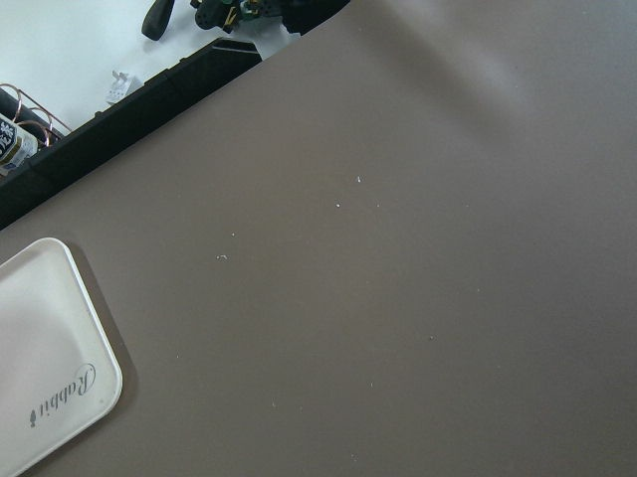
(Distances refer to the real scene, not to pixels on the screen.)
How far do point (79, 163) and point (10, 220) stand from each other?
4.50 inches

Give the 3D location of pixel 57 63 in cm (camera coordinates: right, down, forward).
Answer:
(-44.0, -30.0, 77.6)

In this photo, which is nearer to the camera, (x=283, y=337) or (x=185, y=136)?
(x=283, y=337)

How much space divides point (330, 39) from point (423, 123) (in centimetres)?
16.1

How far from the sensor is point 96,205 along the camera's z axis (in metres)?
0.547

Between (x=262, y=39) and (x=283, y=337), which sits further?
(x=262, y=39)

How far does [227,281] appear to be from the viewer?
19.09 inches

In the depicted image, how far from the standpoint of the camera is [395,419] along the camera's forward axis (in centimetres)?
41.3

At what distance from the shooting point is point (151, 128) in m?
0.561

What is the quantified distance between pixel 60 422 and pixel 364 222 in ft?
1.219

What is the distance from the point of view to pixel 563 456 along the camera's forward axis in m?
0.379

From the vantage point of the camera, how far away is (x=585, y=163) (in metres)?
0.447

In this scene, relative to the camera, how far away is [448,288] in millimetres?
438

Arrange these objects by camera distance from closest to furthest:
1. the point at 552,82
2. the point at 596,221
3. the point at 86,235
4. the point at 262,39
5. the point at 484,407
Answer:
the point at 484,407, the point at 596,221, the point at 552,82, the point at 86,235, the point at 262,39

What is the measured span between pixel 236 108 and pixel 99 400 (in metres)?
0.352

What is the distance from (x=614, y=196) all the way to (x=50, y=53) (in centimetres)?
86.3

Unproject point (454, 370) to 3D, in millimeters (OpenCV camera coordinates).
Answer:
(121, 116, 415)

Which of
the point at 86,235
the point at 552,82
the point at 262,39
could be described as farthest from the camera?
the point at 262,39

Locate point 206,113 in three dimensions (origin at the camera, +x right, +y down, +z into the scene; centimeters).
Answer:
(-13.5, -15.3, 55.5)

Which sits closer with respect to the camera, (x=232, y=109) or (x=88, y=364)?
(x=88, y=364)

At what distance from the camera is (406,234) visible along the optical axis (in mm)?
462

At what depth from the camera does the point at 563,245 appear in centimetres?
42.9

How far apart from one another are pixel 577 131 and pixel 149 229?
462mm
